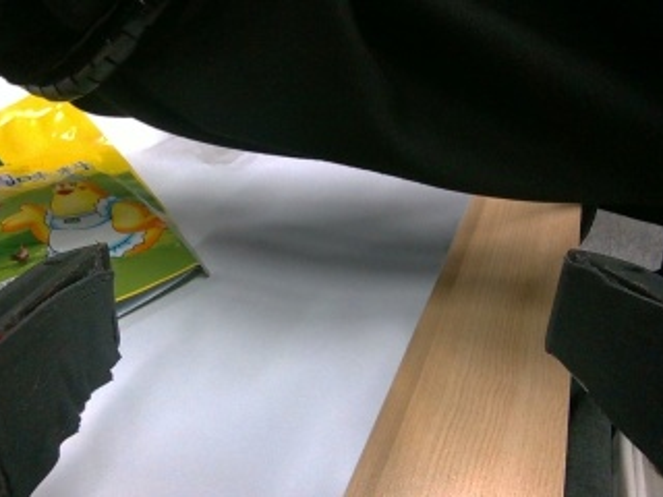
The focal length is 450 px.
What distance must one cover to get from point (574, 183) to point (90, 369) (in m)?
0.183

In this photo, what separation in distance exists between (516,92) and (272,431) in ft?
0.491

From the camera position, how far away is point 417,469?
6.97 inches

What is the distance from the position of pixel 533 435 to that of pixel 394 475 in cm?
6.5

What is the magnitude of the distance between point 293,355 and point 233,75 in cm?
11.3

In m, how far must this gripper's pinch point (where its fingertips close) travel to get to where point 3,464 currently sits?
0.076

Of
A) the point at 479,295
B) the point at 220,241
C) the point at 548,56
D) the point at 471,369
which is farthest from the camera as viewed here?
the point at 479,295

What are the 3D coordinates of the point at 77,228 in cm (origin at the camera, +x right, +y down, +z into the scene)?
(-12.1, -0.9, 20.2)

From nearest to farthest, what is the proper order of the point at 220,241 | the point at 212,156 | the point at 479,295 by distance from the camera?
1. the point at 220,241
2. the point at 479,295
3. the point at 212,156

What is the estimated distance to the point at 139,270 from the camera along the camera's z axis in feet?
0.635

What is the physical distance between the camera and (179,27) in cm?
14.9

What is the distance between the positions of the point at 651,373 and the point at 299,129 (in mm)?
132

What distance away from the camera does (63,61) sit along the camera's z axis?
141mm

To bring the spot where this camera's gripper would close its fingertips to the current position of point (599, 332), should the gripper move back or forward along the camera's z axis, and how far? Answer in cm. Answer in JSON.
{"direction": "back", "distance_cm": 3.2}

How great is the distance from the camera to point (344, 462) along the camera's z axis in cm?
15.9

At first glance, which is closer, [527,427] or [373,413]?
[373,413]

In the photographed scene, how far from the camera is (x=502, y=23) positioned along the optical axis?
0.153 metres

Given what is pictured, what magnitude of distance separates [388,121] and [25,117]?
0.253m

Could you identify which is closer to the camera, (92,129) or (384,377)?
(384,377)

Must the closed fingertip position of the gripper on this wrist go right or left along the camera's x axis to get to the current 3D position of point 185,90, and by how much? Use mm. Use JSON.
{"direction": "left", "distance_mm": 54}

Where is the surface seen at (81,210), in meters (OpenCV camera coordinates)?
(-0.125, -0.019, 0.213)

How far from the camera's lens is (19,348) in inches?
2.24

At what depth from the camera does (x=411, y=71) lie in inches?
6.50

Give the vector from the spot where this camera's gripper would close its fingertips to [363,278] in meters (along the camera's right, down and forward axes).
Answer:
(0.016, 0.009, 0.119)

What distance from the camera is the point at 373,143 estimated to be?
0.568 ft

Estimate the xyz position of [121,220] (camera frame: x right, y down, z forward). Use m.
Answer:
(-0.104, -0.014, 0.213)
